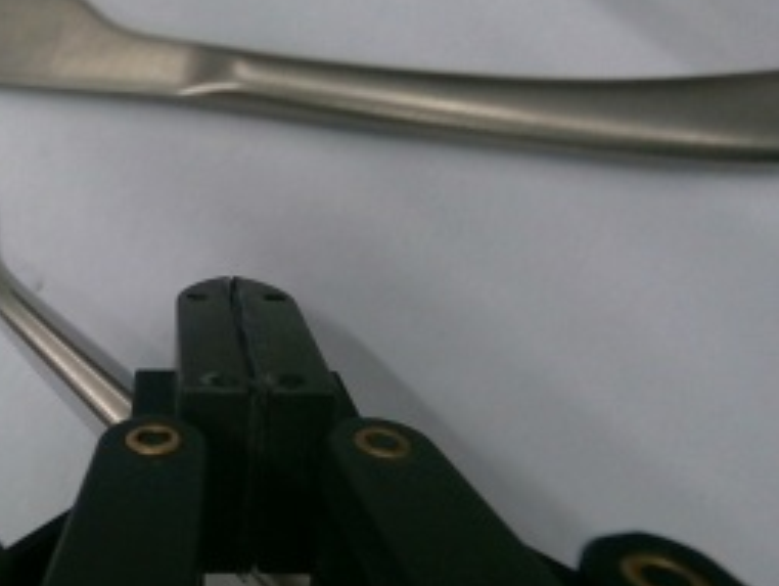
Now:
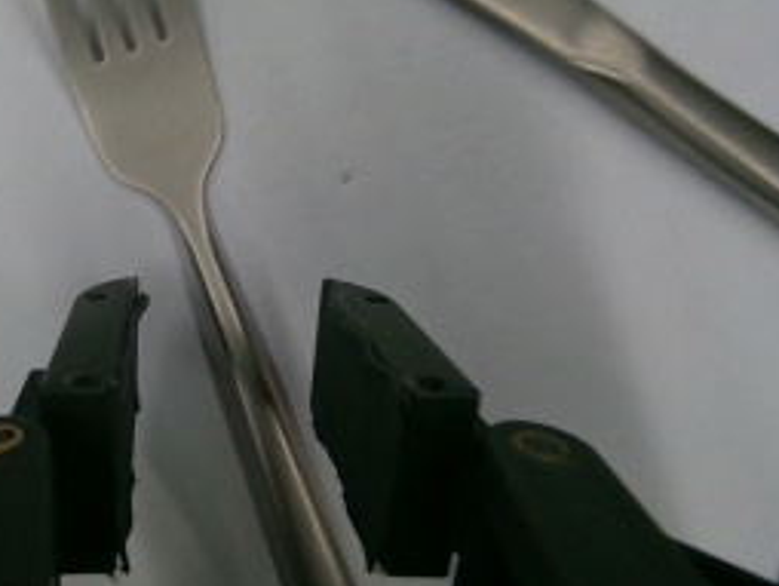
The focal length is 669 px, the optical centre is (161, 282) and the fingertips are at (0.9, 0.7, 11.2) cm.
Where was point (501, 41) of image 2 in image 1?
[124, 108]
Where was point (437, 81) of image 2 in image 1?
[85, 163]
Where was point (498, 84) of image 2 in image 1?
[138, 142]
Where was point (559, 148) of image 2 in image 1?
[225, 168]
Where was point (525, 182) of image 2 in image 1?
[212, 210]
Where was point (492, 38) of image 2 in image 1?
[112, 108]
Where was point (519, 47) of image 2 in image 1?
[142, 105]
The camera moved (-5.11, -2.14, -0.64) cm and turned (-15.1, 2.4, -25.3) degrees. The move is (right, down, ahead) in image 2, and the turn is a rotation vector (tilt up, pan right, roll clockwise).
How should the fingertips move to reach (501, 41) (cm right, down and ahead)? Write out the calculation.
In image 1: (124, 108)
Lens distortion: small
Corrected for the turn = (124, 108) rotated by (15.1, -2.4, 25.3) degrees = (219, -99)
Parallax in x = 219 - 501 = -282 px
Pixels from centre = 219 - 161 = 58 px
Depth = (focal length · move right - pixels from centre · move ahead) / parallax = (669 · (-5.11) - 58 · (-0.64)) / (-282) = (-3418.59 - (-37.12)) / (-282) = -3381.47 / (-282) = 12.0 cm
Right of the camera = (x - centre x) · depth / focal length = (501 - 161) · 12.0 / 669 = 6.1 cm
Down from the camera = (y - centre y) · depth / focal length = (41 - 282) · 12.0 / 669 = -4.3 cm
From the fingertips = (right, down, depth) - fingertips = (6.1, -4.3, 12.0) - (0.9, 0.7, 11.2) = (5.2, -5.0, 0.8) cm
If I closed now, would that point be between the fingertips? no
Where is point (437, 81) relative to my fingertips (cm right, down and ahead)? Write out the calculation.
In image 1: (85, 163)
Lens distortion: small
Corrected for the turn = (85, 163) rotated by (15.1, -2.4, 25.3) degrees = (154, -58)
Parallax in x = 154 - 437 = -283 px
Pixels from centre = 154 - 161 = -7 px
Depth = (focal length · move right - pixels from centre · move ahead) / parallax = (669 · (-5.11) - (-7) · (-0.64)) / (-283) = (-3418.59 - 4.48) / (-283) = -3423.07 / (-283) = 12.1 cm
Right of the camera = (x - centre x) · depth / focal length = (437 - 161) · 12.1 / 669 = 5.0 cm
Down from the camera = (y - centre y) · depth / focal length = (81 - 282) · 12.1 / 669 = -3.6 cm
From the fingertips = (right, down, depth) - fingertips = (5.0, -3.6, 12.1) - (0.9, 0.7, 11.2) = (4.1, -4.3, 0.9) cm
If I closed now, would that point be between the fingertips? no
